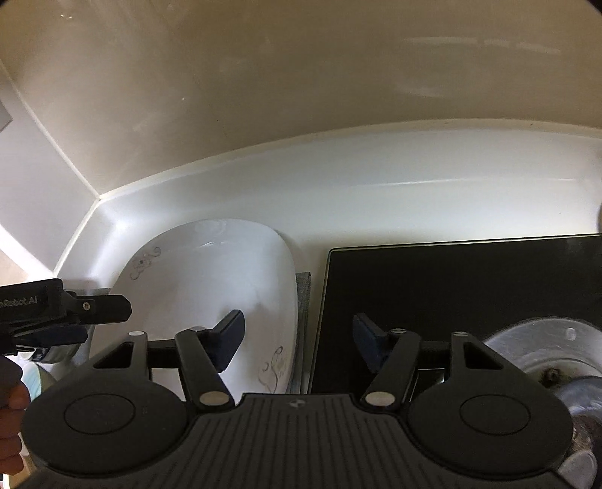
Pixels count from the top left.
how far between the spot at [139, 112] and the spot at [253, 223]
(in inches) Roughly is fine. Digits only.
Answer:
7
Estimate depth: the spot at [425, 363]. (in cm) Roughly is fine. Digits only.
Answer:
8
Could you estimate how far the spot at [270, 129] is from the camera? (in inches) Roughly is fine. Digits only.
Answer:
10
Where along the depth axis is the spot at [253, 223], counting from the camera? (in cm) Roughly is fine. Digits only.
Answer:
22
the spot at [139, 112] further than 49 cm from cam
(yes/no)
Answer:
no
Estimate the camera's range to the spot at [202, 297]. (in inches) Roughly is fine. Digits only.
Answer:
9
